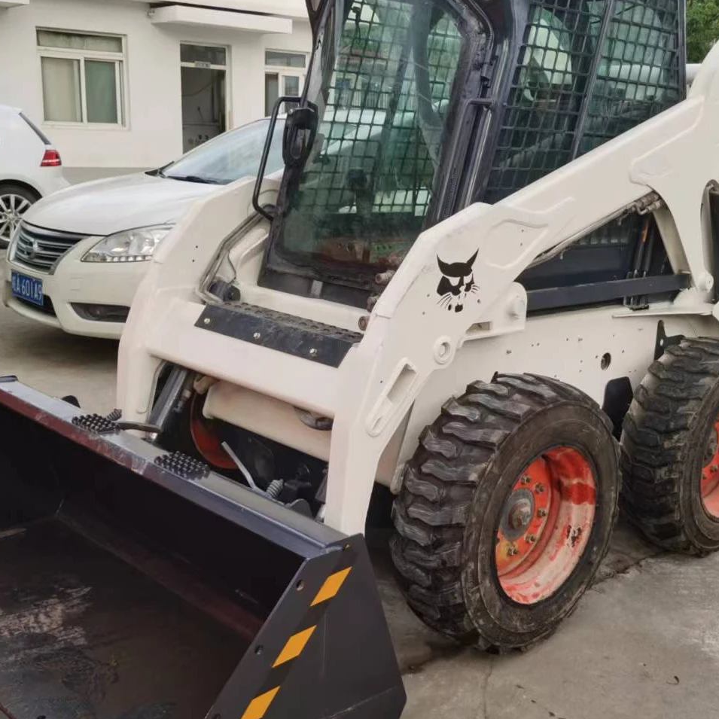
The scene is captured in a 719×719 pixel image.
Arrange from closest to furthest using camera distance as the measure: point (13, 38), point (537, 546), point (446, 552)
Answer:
point (446, 552) < point (537, 546) < point (13, 38)

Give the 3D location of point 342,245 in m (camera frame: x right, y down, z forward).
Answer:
(-0.06, -0.41, 3.67)

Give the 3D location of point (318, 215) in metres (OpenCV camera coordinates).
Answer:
(-0.15, -0.53, 3.77)

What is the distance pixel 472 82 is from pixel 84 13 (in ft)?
52.3

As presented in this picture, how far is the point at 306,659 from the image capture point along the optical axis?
252cm

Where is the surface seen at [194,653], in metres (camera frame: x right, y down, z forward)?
(-0.51, 0.91, 3.11)

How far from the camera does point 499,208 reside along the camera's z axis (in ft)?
10.3

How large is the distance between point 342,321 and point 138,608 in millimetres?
1182

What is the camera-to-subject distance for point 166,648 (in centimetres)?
313

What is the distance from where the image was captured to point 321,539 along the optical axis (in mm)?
2598

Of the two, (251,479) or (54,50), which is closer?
(251,479)

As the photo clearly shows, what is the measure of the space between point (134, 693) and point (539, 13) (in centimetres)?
248

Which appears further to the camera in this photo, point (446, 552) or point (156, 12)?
point (156, 12)

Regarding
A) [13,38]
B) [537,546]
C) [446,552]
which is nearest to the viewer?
[446,552]

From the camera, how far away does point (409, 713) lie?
3043 mm

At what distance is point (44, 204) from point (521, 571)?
5.00m

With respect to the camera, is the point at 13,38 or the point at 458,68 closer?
the point at 458,68

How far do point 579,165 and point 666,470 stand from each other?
3.96ft

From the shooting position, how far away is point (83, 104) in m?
18.0

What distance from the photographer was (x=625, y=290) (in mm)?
3863

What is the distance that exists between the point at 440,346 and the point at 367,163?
92 centimetres

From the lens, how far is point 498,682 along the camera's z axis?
3.23 m

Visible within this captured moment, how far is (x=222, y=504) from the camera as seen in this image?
9.14ft
